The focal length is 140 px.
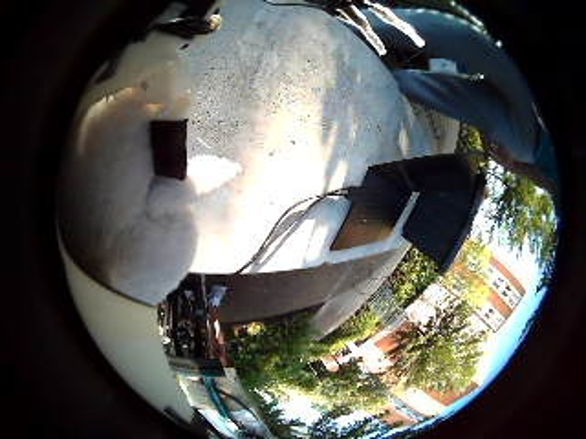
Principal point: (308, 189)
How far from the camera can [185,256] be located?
0.642ft

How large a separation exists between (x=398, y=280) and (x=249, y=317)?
13.106 ft

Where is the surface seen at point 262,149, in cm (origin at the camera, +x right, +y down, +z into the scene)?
(-6.4, -7.7, 18.8)

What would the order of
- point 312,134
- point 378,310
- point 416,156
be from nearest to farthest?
point 312,134
point 416,156
point 378,310

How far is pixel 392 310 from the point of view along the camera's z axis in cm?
298.7

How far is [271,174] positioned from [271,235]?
0.392 ft

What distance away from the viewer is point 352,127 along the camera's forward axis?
0.24m

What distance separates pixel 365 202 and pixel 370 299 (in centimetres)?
460.6

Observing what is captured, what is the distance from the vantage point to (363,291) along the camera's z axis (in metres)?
2.69

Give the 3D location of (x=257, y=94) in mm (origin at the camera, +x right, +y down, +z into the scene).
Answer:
(-67, -146, 150)

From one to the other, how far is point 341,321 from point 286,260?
16.658 feet

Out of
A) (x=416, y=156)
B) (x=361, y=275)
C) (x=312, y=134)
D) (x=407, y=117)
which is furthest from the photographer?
(x=361, y=275)

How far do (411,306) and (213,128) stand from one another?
20.534 feet

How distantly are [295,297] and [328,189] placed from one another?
5.240 ft

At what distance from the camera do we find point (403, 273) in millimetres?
3146

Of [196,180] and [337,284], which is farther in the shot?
[337,284]

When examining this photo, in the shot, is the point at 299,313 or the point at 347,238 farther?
the point at 299,313

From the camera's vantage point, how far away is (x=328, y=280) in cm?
156.0

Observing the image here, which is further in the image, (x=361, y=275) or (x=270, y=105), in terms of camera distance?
(x=361, y=275)

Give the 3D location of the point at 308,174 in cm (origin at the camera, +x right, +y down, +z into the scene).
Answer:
(0.3, -4.8, 24.3)

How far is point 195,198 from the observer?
16.9 cm

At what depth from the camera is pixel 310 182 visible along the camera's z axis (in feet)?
0.82

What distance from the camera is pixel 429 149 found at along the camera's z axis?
0.47 meters
